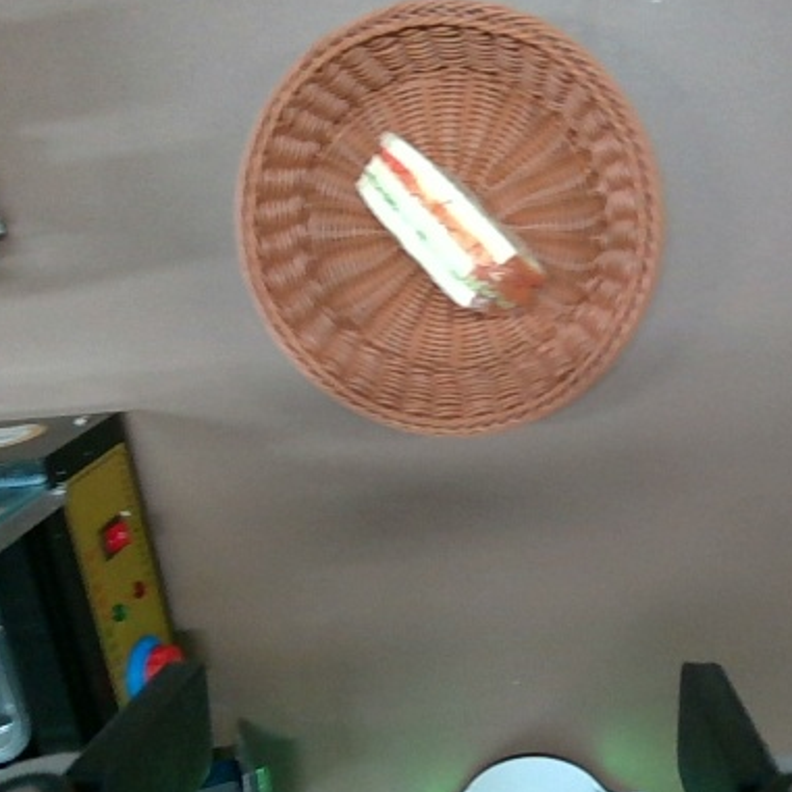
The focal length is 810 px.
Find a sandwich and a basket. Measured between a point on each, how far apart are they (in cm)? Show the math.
Sandwich: pixel (450, 225), depth ≈ 51.1 cm
Basket: pixel (331, 314), depth ≈ 61.2 cm
Gap across the image ≈ 10.7 cm
Depth gap = 61.2 - 51.1 = 10.1 cm
Straight-line distance = √(gap across the image² + depth gap²) = √(10.7² + 10.1²) = 14.7 cm
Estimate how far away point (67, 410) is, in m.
0.651
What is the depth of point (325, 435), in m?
0.657
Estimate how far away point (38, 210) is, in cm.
60.5
